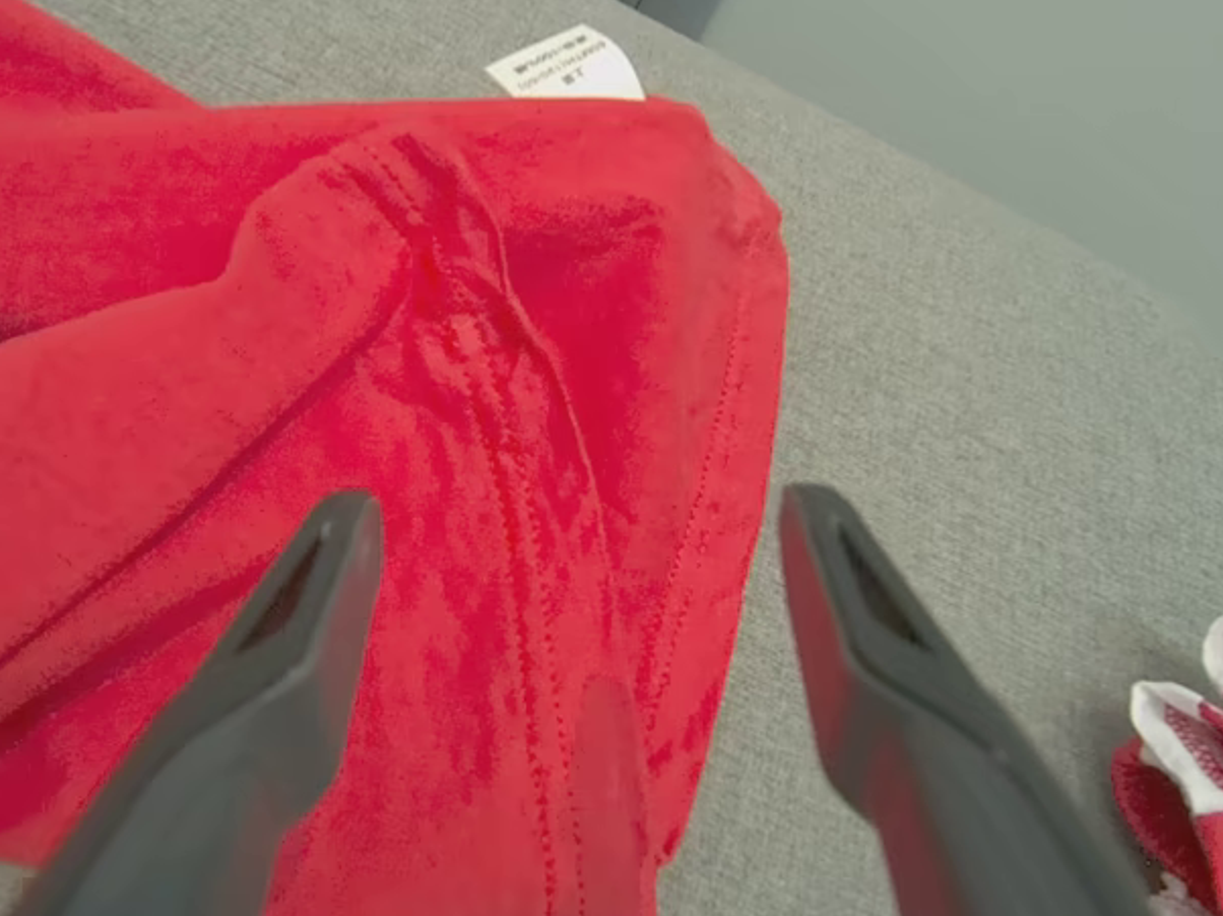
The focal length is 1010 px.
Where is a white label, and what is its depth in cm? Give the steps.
Position in the image: (573, 66)
Opposite edges: (498, 59), (628, 62)
Size in the image = sqrt((628 - 498)^2 + (62 - 59)^2) = 130 px
Actual size ≈ 2.8 cm
Distance = focal length * actual size / size in the image = 1010 * 2.8 / 130 = 21.8 cm
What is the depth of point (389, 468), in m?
0.17
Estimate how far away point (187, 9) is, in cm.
24.3
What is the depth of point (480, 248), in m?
0.17
